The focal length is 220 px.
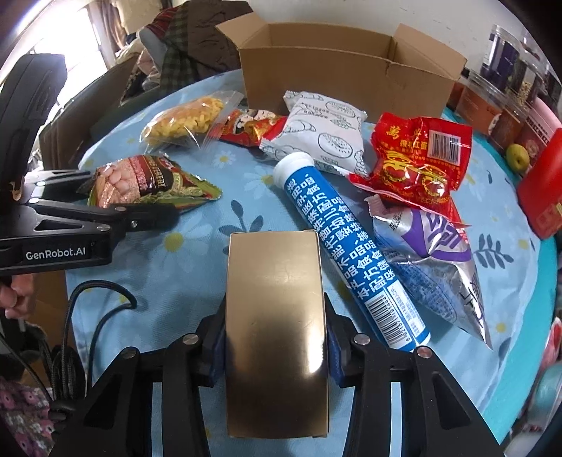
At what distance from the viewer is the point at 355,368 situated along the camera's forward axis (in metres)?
0.066

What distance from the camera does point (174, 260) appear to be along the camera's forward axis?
0.141 m

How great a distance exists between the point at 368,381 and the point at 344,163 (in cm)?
14.2

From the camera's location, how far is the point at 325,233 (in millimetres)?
121

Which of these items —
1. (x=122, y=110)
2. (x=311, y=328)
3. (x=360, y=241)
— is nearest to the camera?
(x=311, y=328)

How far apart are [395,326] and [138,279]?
0.559ft

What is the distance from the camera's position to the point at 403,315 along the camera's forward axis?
0.093 meters

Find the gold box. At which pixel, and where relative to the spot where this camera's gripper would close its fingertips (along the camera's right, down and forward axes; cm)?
(276, 327), offset (-0.1, 0.1, -4.2)

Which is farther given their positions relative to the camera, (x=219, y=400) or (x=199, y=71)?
(x=199, y=71)

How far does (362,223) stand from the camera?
0.482 ft

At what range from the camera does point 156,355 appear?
0.223 ft

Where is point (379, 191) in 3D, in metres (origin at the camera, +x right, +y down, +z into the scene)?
(0.069, -0.032, 0.132)

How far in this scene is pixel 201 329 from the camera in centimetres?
8.6

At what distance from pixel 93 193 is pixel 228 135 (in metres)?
0.129

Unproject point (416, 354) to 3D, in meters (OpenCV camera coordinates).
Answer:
(0.054, 0.044, 0.062)

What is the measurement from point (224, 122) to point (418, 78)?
0.200m

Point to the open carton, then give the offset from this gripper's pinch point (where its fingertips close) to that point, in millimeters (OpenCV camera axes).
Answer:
[351,70], offset (69, -195, 20)

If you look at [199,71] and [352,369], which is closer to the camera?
[352,369]

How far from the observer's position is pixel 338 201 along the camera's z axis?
12.5cm
